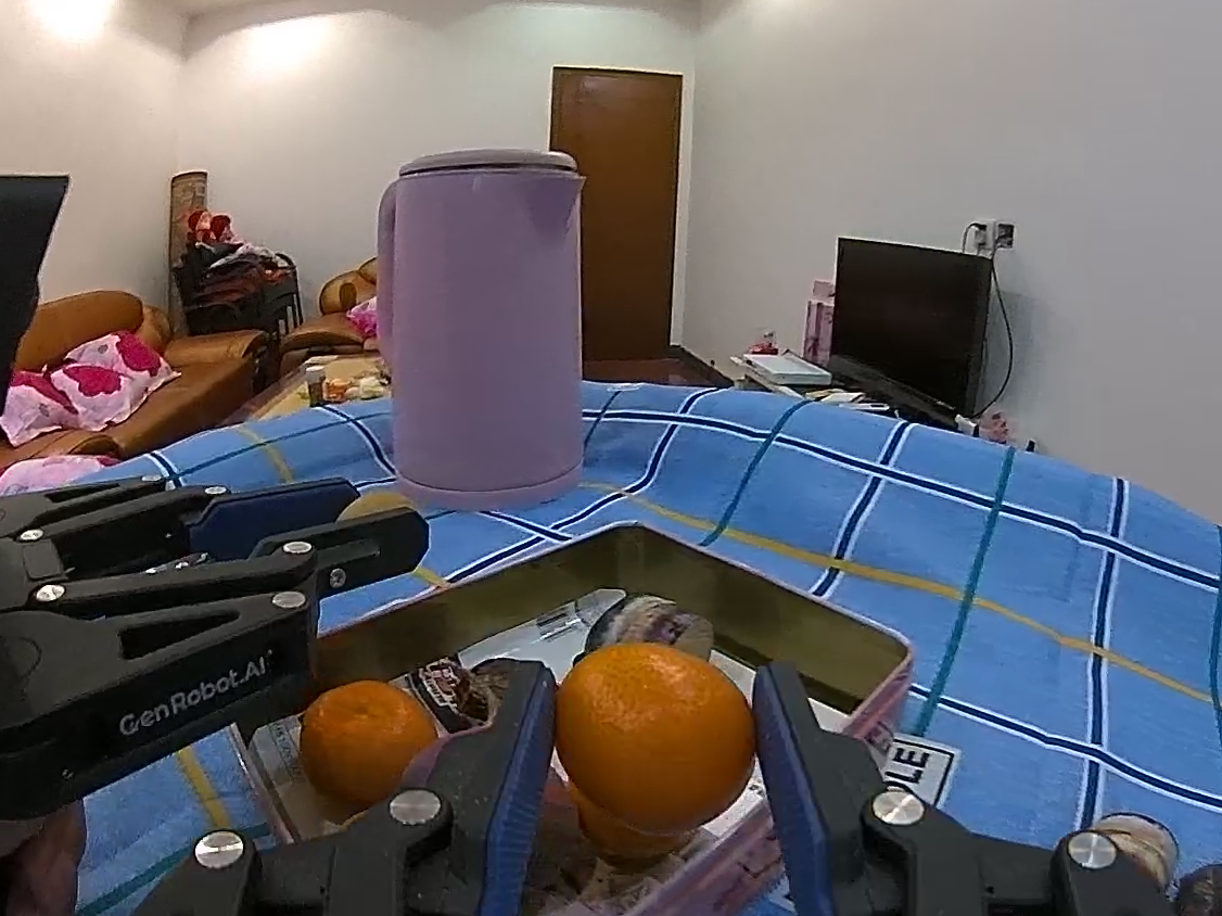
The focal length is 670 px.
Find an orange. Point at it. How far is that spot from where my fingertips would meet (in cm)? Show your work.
Where the fingertips would meet: at (654, 690), depth ≈ 12.9 cm
Orange: at (651, 733), depth ≈ 10.8 cm
Forward = object depth - fingertip depth = 10.8 - 12.9 = -2.1 cm
Right of the fingertips ≈ -0.1 cm
Down from the fingertips ≈ 0.1 cm
Total distance = sqrt(forward^2 + right^2 + down^2) = sqrt((-2.1)^2 + (-0.1)^2 + 0.1^2) = 2.1 cm
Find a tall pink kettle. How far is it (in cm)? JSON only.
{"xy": [483, 336], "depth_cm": 38.5}
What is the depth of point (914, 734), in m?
0.238
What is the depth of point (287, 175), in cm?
346.1
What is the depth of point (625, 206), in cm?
409.1
